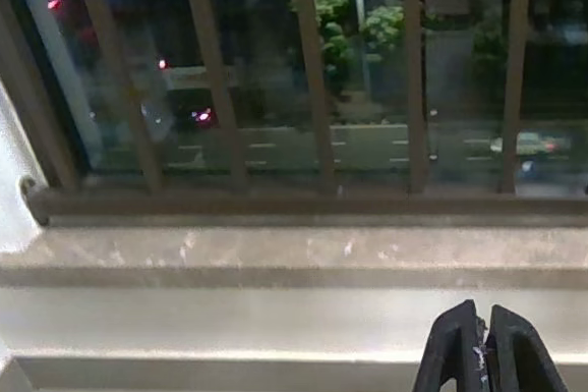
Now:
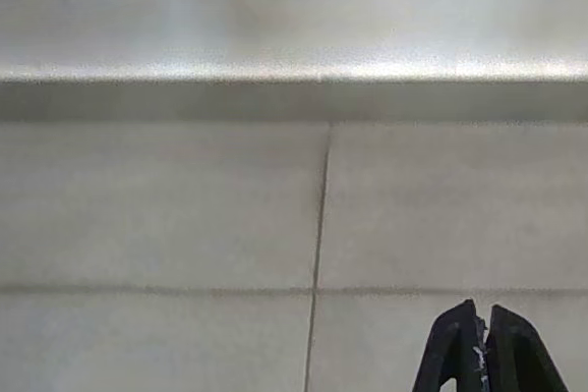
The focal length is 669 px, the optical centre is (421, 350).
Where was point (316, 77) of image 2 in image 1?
[350, 361]
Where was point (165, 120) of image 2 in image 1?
[231, 390]
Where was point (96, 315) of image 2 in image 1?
out of view
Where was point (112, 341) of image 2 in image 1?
out of view
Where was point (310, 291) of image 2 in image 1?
out of view
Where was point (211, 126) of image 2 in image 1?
out of view
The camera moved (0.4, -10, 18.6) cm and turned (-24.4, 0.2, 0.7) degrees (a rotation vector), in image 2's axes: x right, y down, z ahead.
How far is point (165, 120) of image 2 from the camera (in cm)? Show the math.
Same point in image 1: (231, 390)
Lens distortion: small
Corrected for the turn = (231, 390) rotated by (24.4, -0.2, -0.7) degrees = (214, 96)
Disparity in x = 214 − 165 = 49 px
Pixels from centre = 214 − 421 = -207 px
Depth = (focal length × move right − pixels from centre × move ahead) ÷ disparity = (669 × 0.4 − (-207) × 18.6) ÷ 49 = (267.6 − (-3850.2)) ÷ 49 = 4117.8 ÷ 49 = 84.0 cm
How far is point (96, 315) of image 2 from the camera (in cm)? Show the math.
Same point in image 1: out of view, so can't triangulate
Depth by eye ≈ 74.4 cm
